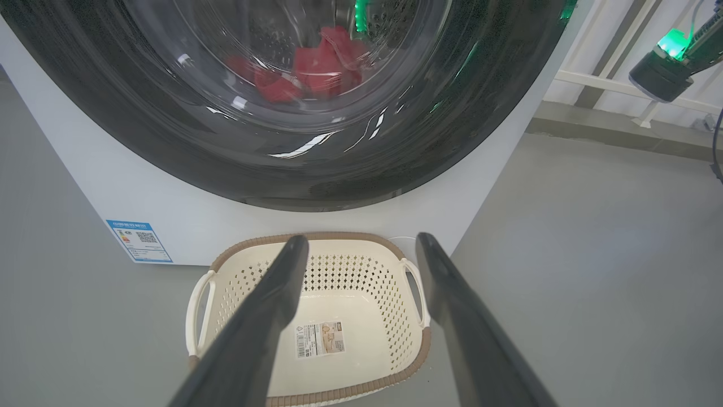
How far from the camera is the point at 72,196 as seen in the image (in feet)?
1.913

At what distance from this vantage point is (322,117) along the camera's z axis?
1.121 feet

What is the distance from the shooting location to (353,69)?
35.2 cm

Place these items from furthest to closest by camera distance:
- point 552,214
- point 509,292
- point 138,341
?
point 552,214, point 509,292, point 138,341

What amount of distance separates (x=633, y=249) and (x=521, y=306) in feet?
1.421

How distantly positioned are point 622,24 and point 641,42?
104 mm

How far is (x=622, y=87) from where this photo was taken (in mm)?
1015

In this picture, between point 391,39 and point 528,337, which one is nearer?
point 391,39

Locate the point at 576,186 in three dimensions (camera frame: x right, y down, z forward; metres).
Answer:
(0.700, -0.038, 0.869)

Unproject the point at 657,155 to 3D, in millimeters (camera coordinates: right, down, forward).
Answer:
(1255, -182, 1092)

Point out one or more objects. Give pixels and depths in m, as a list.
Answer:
- washing machine door [142,130]: 0.280 m

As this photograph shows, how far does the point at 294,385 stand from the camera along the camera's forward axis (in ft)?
1.316

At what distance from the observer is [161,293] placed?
481mm

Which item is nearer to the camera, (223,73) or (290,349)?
(223,73)

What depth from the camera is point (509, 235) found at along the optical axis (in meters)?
0.685

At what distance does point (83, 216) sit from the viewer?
562mm

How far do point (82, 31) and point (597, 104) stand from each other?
157.6 cm

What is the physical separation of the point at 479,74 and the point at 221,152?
11.01 inches
